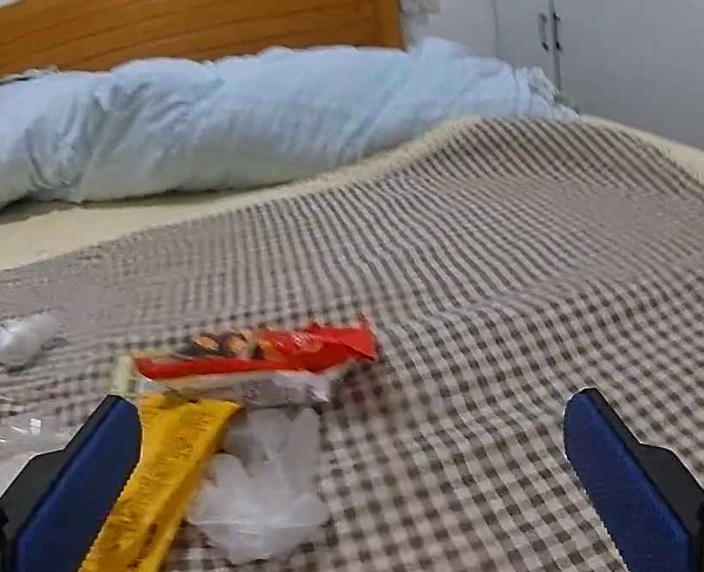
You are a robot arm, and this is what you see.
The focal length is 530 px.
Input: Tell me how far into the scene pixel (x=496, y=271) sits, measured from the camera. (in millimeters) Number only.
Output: 435
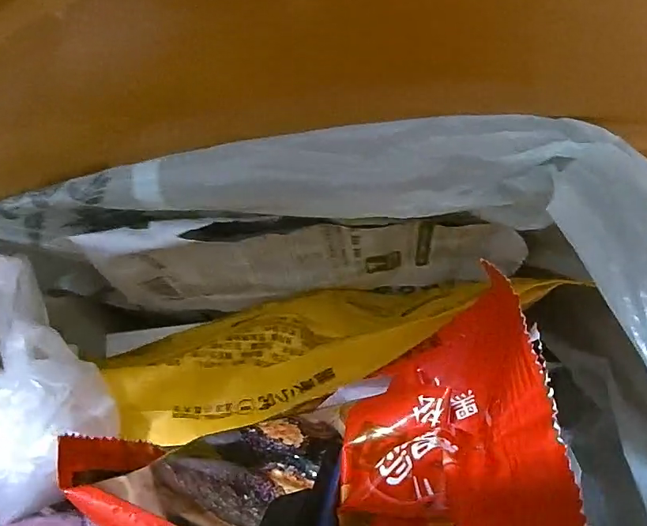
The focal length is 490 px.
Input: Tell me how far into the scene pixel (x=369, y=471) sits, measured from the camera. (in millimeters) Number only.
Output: 88
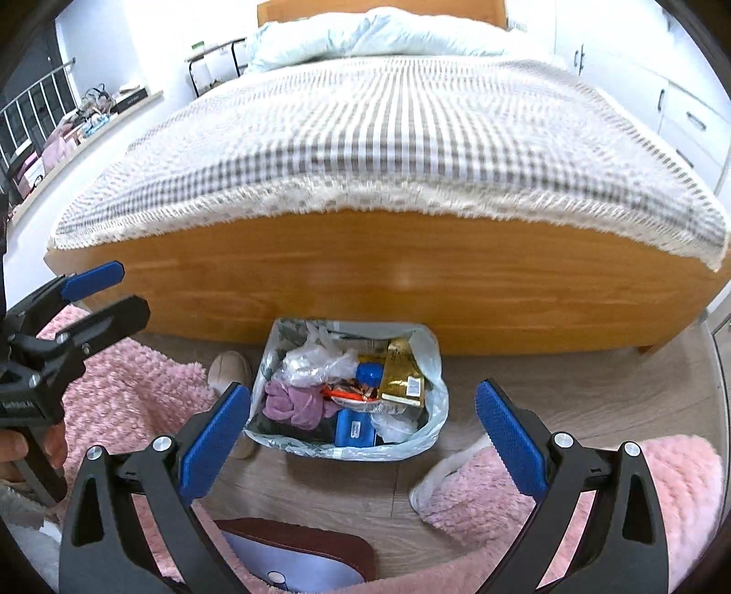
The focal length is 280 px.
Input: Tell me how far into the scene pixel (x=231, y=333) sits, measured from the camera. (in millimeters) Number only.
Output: 534
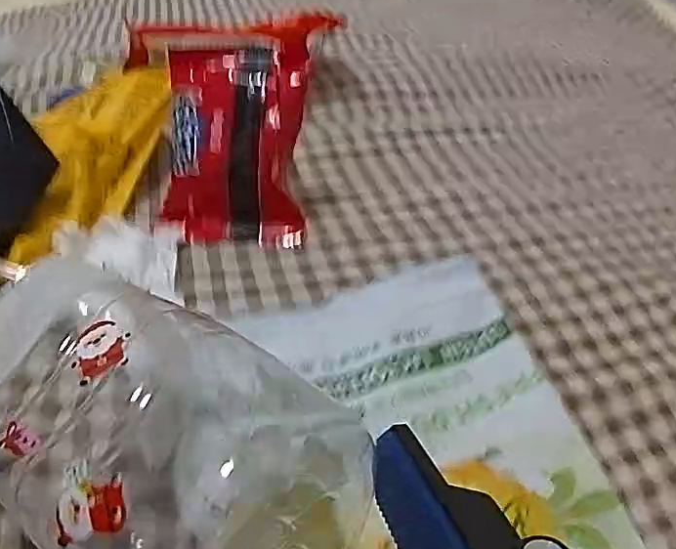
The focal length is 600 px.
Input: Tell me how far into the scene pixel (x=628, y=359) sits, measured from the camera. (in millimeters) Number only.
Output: 233
